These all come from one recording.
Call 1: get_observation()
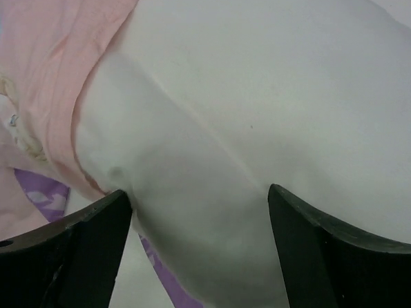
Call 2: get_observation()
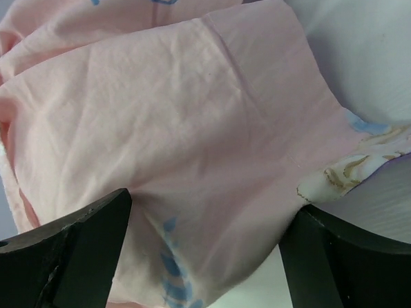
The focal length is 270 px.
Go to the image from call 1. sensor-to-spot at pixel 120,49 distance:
17.5 cm
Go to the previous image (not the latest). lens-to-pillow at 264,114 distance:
16.1 cm
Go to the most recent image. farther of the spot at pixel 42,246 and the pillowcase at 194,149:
the pillowcase at 194,149
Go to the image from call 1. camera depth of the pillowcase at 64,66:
17.8 cm
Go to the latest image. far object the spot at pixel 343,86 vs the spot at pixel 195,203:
the spot at pixel 343,86
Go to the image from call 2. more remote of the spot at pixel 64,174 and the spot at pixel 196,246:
the spot at pixel 64,174
